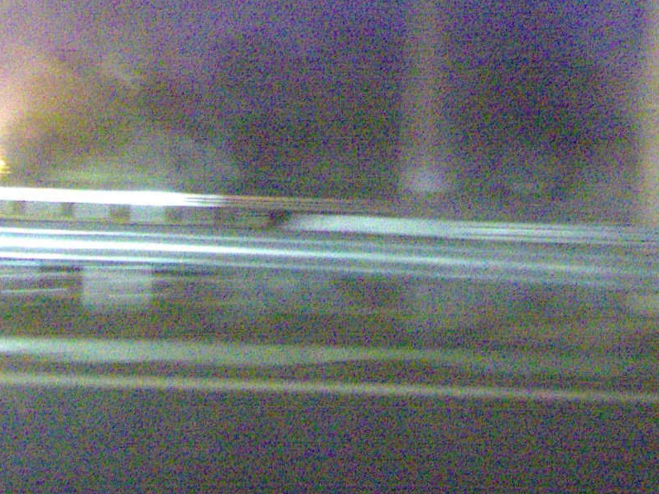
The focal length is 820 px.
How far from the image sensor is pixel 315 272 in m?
6.67

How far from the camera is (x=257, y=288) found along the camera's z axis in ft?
23.2

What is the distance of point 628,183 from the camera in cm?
3229

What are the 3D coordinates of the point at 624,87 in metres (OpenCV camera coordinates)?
(12.42, -6.51, 34.86)

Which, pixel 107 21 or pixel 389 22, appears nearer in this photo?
pixel 389 22

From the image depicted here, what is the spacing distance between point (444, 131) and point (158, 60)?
659 inches

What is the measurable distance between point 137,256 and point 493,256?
2858mm

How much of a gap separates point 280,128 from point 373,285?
32621 mm

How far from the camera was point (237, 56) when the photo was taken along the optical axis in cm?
5667

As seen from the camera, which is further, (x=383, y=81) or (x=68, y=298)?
(x=383, y=81)

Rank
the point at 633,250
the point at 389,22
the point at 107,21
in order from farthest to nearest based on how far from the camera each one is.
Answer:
1. the point at 107,21
2. the point at 389,22
3. the point at 633,250

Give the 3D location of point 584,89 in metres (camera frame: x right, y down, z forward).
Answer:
(9.69, -5.81, 31.49)

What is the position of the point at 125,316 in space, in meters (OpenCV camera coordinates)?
(-1.65, 0.54, 6.56)

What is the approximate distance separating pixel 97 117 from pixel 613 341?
2748cm

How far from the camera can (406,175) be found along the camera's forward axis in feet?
69.4

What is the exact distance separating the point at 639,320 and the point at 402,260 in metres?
2.11

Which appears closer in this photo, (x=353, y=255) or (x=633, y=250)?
(x=353, y=255)

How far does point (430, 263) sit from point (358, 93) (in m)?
29.0

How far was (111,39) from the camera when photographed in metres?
32.8

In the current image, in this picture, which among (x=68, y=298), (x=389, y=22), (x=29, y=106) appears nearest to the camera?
(x=68, y=298)

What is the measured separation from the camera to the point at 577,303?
26.1 ft

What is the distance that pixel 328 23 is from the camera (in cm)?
3641

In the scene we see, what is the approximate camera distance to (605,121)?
32.5 m
